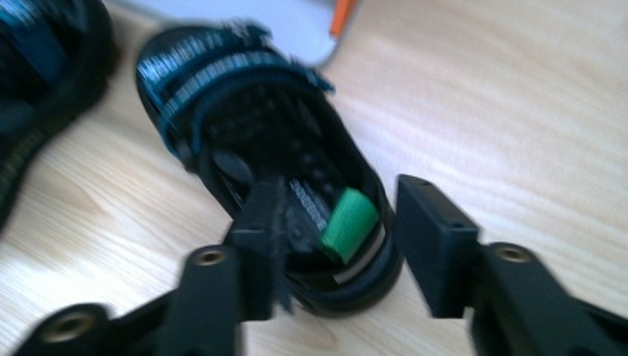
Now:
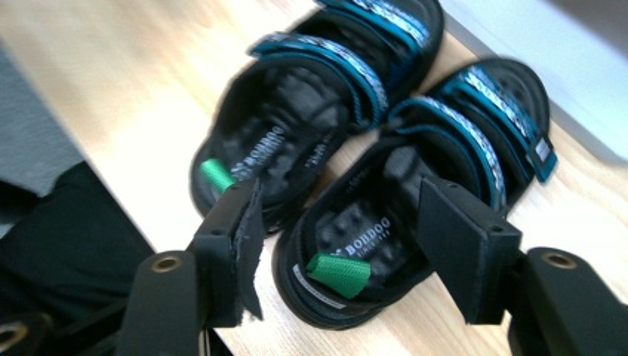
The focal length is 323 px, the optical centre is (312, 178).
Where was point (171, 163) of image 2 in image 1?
out of view
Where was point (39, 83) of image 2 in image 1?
out of view
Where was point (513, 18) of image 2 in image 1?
out of view
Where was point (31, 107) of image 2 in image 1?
out of view
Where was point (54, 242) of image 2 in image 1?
out of view
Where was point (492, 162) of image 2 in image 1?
moved
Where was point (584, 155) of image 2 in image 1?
hidden
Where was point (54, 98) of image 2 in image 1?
out of view
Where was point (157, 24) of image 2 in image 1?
out of view
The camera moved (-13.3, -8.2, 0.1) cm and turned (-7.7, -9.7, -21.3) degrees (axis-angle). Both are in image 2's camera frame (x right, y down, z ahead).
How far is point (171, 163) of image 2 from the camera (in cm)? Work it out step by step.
Same point in image 1: out of view, so can't triangulate
Depth by eye ~ 22.3 cm
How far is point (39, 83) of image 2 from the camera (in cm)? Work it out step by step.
Same point in image 1: out of view, so can't triangulate
Depth by eye ~ 24.1 cm
